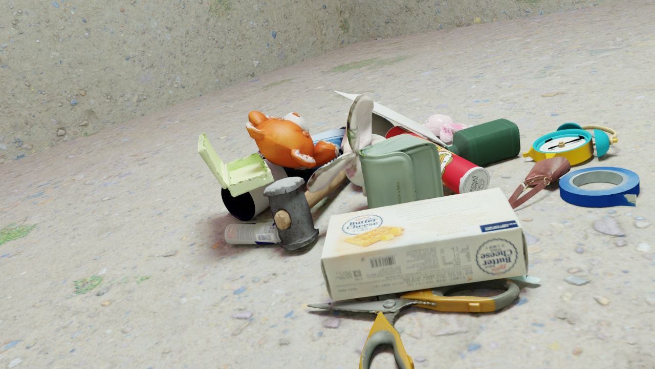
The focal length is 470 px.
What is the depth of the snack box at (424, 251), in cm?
52.6
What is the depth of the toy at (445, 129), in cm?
97.4
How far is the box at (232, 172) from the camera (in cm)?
74.2
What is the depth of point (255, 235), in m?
0.70
